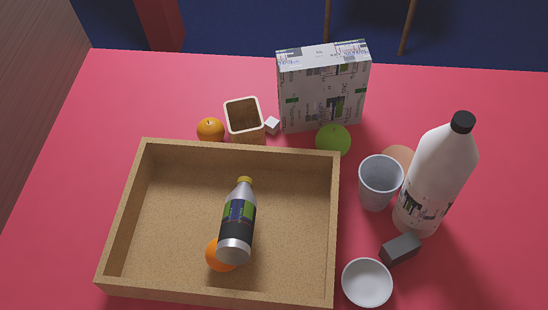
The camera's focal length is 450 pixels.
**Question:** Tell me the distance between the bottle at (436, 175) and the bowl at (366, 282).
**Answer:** 0.251 m

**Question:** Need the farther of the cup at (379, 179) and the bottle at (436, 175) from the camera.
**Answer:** the cup

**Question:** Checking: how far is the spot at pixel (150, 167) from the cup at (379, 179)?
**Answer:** 0.468 m

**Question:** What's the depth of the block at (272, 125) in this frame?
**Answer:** 0.978 m

